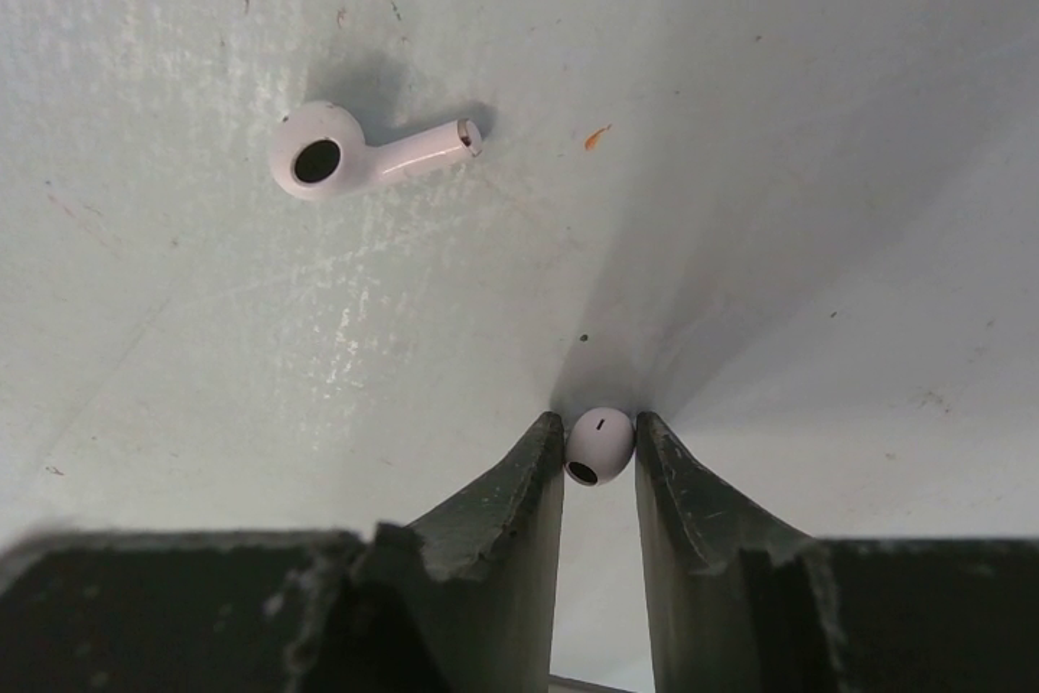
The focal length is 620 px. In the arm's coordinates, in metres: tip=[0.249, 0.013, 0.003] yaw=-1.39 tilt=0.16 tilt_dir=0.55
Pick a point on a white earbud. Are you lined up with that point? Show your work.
White earbud: pixel (325, 162)
Where the gripper would land: (596, 421)
Error right in the picture ≈ -0.037 m
Error up in the picture ≈ 0.073 m
Picture right, in the arm's axes = (cos(yaw), sin(yaw)) = (cos(-1.39), sin(-1.39)) = (0.180, -0.984)
Picture up, in the arm's axes = (-sin(yaw), cos(yaw)) = (0.984, 0.180)
Move = error right * picture right + error up * picture up = -0.037 * (0.180, -0.984) + 0.073 * (0.984, 0.180) = (0.065, 0.050) m
New position = tip + move = (0.249, 0.013) + (0.065, 0.050) = (0.314, 0.063) m
Distance to move = sqrt(0.065^2 + 0.050^2) = 0.082 m
Lined up (within 0.02 m)? 0.082 >= 0.02, so no
